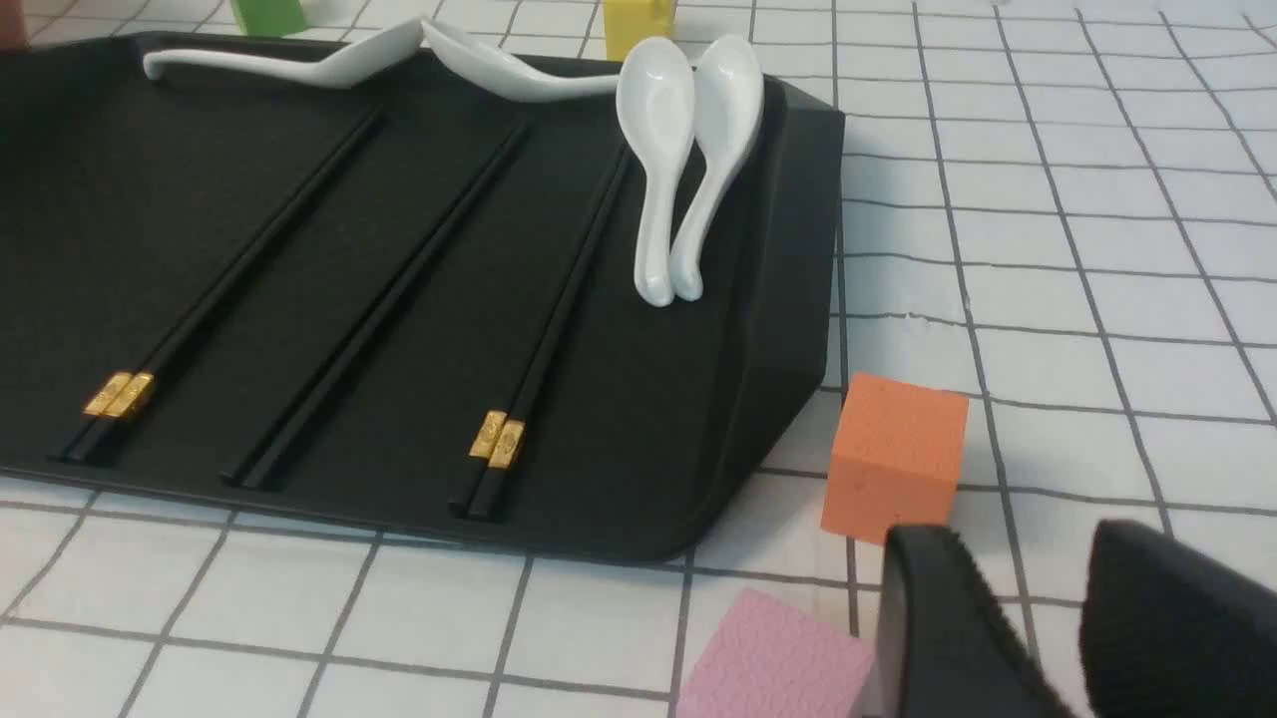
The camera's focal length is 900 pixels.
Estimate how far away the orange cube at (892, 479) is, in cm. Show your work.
True size ~ 4.8 cm
Endpoints: (878, 544), (913, 385)
Size in pixels = sqrt((913 - 878)**2 + (544 - 385)**2) = 163 px
Depth = focal length * true size / size in pixels = 900 * 4.8 / 163 = 26.5 cm
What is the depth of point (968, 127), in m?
0.46
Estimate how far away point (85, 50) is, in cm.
52.6
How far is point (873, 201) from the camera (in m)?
0.42
